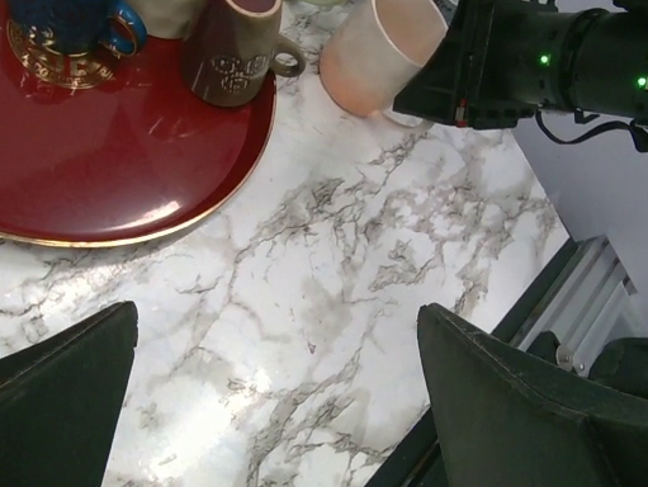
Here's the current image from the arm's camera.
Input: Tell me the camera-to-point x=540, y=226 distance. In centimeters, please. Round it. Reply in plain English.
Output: It's about 61 cm away.
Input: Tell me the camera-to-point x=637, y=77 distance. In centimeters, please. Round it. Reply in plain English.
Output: It's about 27 cm away.
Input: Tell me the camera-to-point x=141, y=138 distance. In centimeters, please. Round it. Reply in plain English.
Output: It's about 34 cm away.
